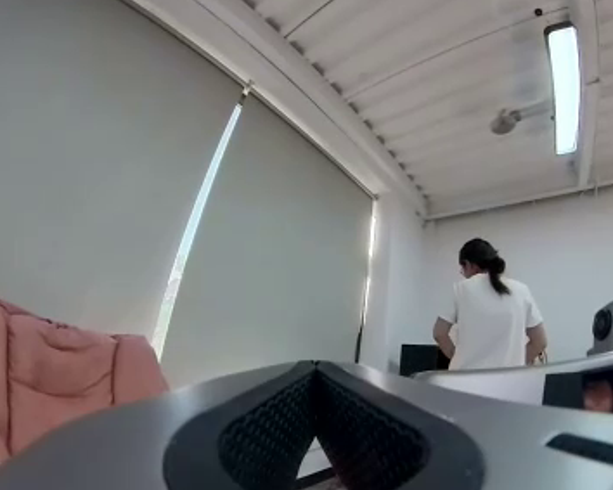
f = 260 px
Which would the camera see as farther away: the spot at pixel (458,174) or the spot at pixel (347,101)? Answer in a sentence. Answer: It's the spot at pixel (458,174).
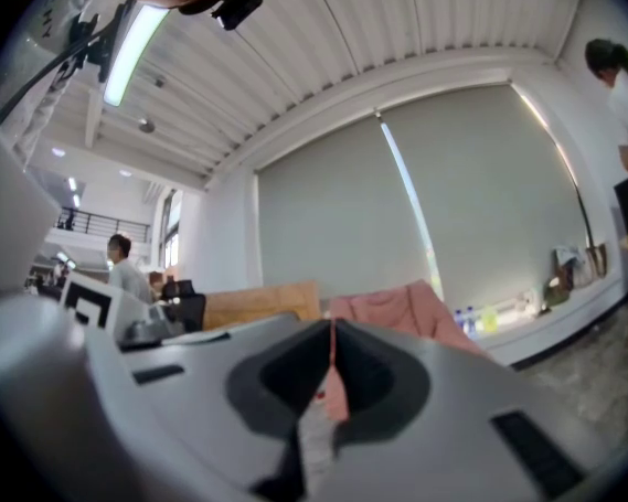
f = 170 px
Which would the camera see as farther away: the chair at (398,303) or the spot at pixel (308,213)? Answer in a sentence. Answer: It's the spot at pixel (308,213).
